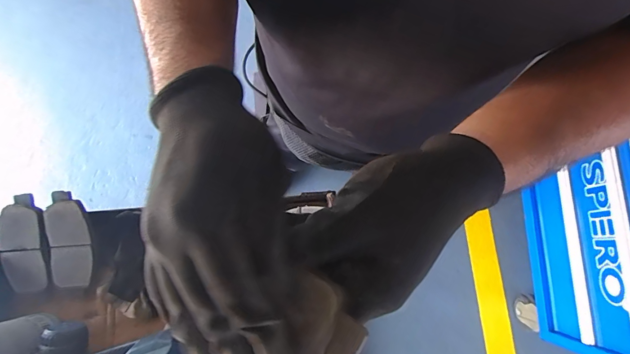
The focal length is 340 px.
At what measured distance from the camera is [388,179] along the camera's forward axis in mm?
177

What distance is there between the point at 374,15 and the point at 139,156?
1.336 metres

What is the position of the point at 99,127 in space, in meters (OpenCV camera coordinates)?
(-0.862, -0.198, 1.352)

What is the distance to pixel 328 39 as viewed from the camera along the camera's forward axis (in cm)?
25.9

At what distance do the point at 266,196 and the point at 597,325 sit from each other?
1107mm

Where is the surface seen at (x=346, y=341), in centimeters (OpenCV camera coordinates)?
(1.7, 8.6, 17.7)

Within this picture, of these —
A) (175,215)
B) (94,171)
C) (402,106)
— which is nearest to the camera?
(175,215)

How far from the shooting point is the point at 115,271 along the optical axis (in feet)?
1.535

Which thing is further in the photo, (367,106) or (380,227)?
(367,106)

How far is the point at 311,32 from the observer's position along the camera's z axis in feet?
0.847

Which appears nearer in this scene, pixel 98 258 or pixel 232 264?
pixel 232 264

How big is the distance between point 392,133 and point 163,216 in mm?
236

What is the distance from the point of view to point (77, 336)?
39.5cm

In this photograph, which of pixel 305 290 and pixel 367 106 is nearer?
pixel 305 290

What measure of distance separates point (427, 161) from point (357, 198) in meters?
0.046

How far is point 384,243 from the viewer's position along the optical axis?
0.172 meters

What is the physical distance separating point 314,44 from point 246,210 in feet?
0.523

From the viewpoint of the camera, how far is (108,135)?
1342 millimetres

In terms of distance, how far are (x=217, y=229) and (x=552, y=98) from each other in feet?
0.720

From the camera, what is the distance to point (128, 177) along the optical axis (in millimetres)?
1317

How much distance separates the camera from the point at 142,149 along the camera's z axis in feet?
4.441

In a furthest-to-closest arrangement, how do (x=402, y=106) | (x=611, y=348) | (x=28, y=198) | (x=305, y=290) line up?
1. (x=611, y=348)
2. (x=28, y=198)
3. (x=402, y=106)
4. (x=305, y=290)

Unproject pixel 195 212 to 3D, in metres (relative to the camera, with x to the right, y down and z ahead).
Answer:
(-0.057, 0.017, 0.161)
